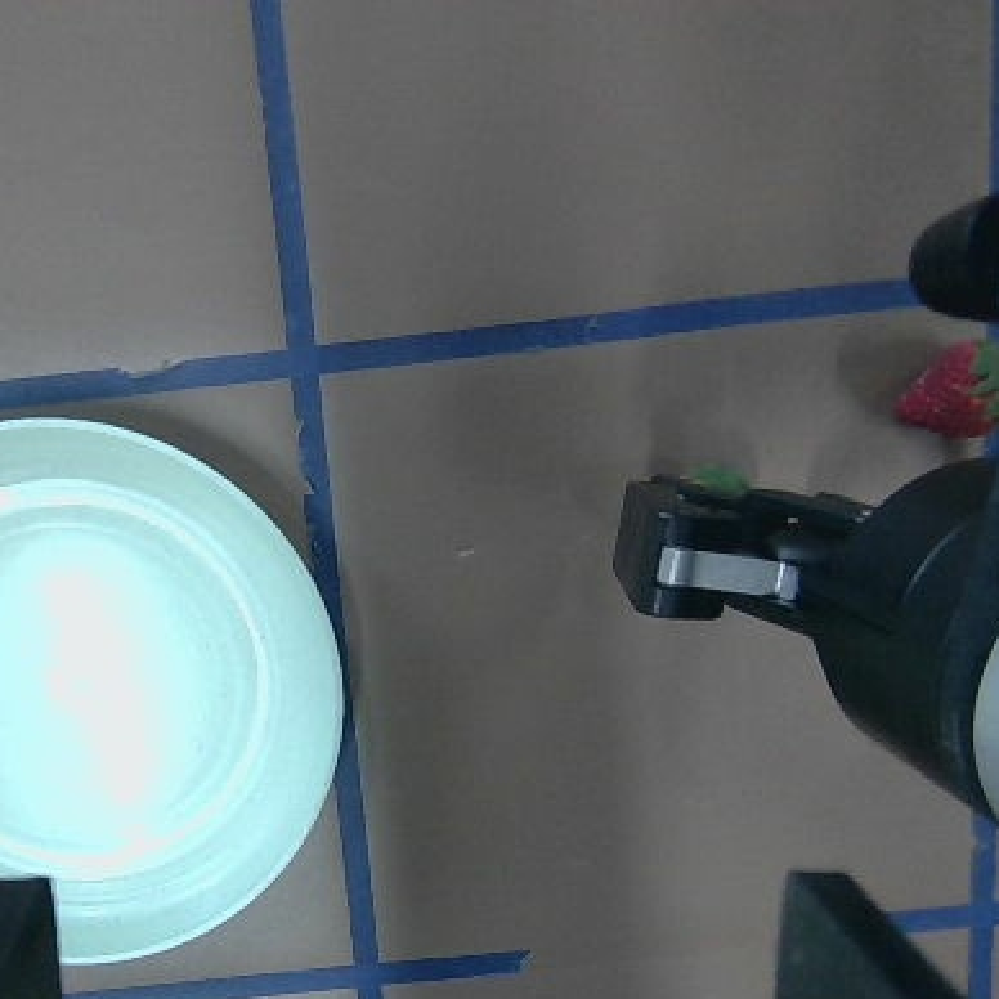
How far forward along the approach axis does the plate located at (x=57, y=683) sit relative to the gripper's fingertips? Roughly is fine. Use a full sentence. The plate lies ahead of the gripper tips, along the gripper axis, by 0.27 metres.
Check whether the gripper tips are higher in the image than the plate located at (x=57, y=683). No.
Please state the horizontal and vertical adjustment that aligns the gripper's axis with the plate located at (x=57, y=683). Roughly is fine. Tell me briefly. Move the gripper 0.12 metres left and 0.04 metres down.
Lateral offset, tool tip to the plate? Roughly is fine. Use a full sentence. The lateral offset of the plate from the gripper fingertips is 0.12 metres left.
